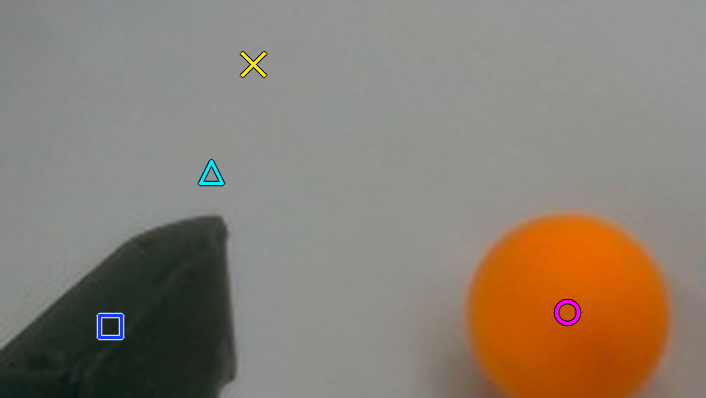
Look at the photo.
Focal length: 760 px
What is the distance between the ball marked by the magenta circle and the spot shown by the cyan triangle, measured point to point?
11.7 centimeters
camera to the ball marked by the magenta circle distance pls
13.6 centimeters
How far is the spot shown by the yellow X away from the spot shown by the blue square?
18.2 centimeters
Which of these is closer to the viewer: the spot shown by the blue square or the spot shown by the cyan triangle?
The spot shown by the blue square
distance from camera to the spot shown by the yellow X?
24.6 centimeters
